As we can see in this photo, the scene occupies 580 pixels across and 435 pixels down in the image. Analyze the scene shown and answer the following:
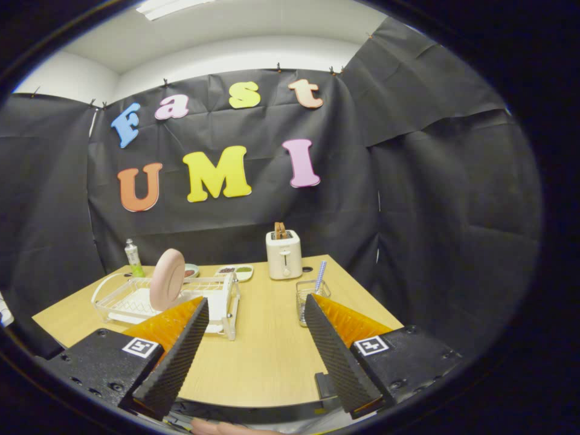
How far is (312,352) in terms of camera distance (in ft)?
0.956

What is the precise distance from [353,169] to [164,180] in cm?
105.4

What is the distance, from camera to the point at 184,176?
0.901 metres

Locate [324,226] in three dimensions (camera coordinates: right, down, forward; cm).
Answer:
(18.5, 5.6, 104.0)

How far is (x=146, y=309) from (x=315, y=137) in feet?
3.810

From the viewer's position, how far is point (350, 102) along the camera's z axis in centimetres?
98.7

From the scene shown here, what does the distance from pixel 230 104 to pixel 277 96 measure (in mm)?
283

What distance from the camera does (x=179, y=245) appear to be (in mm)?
917

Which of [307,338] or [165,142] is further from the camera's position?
[165,142]

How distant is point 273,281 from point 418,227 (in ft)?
2.266

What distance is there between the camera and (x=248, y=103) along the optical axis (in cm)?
91.2

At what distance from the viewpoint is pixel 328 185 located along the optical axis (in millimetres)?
1029

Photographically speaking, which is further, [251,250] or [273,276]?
[251,250]

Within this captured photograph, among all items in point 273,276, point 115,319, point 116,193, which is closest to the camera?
point 115,319

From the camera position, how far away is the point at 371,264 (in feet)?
3.558

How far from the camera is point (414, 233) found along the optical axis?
2.544ft

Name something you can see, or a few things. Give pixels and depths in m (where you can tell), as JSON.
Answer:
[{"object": "dish rack", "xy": [228, 302]}, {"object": "plate", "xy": [167, 279], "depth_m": 0.371}]

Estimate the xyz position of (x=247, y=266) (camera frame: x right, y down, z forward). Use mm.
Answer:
(-179, 244, 801)
